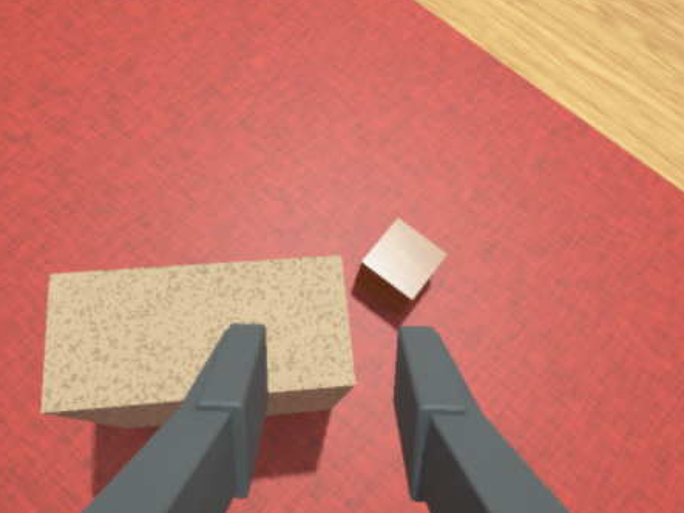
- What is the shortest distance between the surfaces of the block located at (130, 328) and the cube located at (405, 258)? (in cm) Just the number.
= 3.1
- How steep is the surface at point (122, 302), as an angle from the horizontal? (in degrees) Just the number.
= 0
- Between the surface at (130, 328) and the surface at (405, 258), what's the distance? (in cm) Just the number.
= 14.9
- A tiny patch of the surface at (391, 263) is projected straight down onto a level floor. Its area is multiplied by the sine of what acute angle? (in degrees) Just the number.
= 90
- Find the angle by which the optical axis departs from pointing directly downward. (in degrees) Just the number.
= 22
